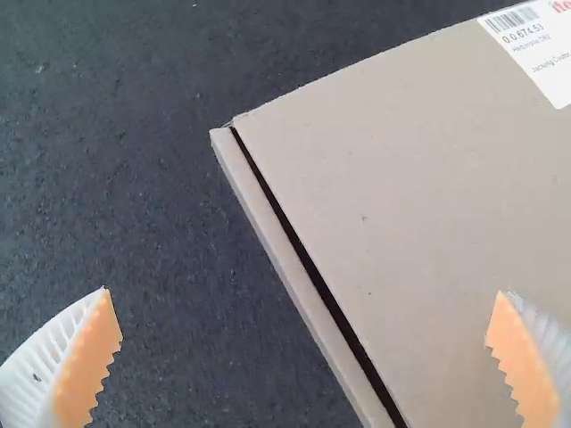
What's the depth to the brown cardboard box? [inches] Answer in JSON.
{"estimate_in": 5.4}
